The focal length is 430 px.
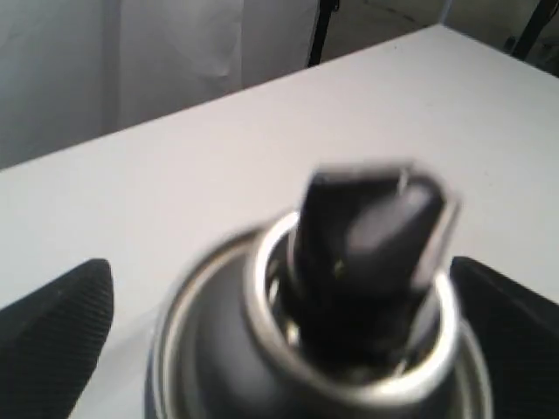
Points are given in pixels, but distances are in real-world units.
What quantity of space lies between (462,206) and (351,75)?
17.8 centimetres

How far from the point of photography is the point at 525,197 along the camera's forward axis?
333mm

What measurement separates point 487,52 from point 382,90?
0.718ft

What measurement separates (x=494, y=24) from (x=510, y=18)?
0.089 meters

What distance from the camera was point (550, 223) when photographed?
316 millimetres

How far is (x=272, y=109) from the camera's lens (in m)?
0.354

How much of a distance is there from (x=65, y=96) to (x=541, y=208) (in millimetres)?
473

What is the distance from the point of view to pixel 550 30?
2671 mm

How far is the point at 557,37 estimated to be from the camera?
262.4 cm

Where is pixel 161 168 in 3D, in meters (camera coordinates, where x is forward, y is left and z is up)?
(0.286, 0.078, 0.015)

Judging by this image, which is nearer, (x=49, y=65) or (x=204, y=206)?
(x=204, y=206)

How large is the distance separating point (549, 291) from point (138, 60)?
466 millimetres

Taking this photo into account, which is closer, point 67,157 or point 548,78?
point 67,157

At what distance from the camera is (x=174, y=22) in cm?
49.3

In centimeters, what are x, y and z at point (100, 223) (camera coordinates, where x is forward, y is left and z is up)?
(24.7, 10.2, -1.9)

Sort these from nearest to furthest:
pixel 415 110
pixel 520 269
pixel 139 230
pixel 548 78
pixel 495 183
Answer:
pixel 139 230 → pixel 520 269 → pixel 495 183 → pixel 415 110 → pixel 548 78

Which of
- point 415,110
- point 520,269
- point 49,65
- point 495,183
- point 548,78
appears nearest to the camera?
point 520,269

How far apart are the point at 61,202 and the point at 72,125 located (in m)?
0.285

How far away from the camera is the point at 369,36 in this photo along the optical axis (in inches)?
98.98

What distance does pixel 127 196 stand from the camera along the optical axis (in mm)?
265

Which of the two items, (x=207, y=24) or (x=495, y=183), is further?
(x=207, y=24)

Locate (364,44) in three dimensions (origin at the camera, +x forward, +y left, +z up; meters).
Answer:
(2.416, -0.484, 0.816)
